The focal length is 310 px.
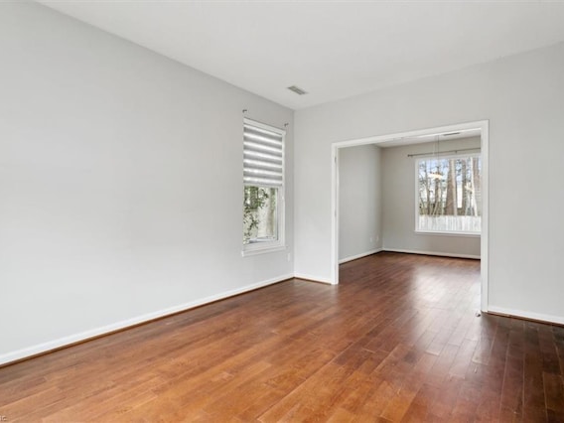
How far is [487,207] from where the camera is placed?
11.9ft

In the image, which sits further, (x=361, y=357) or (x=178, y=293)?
(x=178, y=293)

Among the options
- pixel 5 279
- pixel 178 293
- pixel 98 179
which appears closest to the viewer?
pixel 5 279

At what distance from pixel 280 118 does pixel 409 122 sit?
2.07 m

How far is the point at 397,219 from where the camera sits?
8.58m

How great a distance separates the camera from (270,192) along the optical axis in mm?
5225

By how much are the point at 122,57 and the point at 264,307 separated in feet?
10.5

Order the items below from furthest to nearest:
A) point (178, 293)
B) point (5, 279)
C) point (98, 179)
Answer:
point (178, 293) → point (98, 179) → point (5, 279)

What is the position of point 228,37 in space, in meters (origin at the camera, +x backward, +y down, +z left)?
(-3.22, -1.79, 0.54)

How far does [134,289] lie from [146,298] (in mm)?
184

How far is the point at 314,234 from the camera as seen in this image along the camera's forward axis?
5.33m

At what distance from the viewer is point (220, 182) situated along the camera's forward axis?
4.25 m

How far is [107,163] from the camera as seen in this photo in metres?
3.13

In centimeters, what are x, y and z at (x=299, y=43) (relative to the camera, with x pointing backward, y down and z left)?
(-331, -178, -19)

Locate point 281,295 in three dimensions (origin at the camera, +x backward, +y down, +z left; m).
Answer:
(-4.46, 1.20, 0.00)

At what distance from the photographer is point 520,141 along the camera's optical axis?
3.42 meters

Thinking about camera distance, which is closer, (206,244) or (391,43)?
(391,43)

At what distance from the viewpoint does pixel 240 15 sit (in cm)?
286

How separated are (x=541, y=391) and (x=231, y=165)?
387 cm

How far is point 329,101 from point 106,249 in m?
3.87

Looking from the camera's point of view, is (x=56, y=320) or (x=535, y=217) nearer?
(x=56, y=320)

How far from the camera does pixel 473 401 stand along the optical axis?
1.96 meters

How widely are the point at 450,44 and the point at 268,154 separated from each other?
283 cm
